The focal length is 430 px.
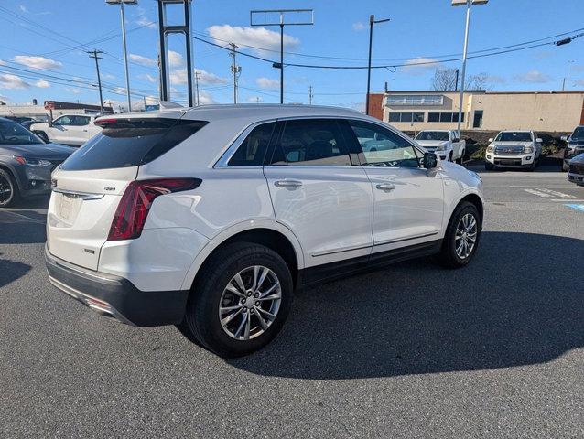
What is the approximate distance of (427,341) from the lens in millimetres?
3340

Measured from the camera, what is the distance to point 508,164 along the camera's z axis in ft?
60.8

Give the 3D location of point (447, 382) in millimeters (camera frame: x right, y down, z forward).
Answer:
(1019, 1073, 2814)

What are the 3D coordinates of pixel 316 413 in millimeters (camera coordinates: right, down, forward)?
(143, 1144, 2520)

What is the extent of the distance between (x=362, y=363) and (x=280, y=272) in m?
0.87

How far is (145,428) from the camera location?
2385mm

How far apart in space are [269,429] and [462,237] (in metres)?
3.47

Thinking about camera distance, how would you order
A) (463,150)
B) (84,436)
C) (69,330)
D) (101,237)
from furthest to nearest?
1. (463,150)
2. (69,330)
3. (101,237)
4. (84,436)

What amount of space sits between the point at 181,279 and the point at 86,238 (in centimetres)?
70

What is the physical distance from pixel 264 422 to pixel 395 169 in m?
2.58

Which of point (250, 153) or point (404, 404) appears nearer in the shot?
point (404, 404)

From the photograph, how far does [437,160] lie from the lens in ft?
14.5

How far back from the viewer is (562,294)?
4277 millimetres

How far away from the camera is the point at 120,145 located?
305 cm

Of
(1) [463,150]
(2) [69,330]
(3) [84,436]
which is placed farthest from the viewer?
(1) [463,150]

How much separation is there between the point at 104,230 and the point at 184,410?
3.97ft

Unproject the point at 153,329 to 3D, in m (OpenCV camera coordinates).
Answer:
(-1.15, 0.91, 3.54)

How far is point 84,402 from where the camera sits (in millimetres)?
2594

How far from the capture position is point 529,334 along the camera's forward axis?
3.45 metres

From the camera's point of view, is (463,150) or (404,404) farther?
(463,150)

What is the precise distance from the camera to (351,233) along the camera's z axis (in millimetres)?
3680

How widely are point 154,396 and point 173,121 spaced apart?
1.84 meters
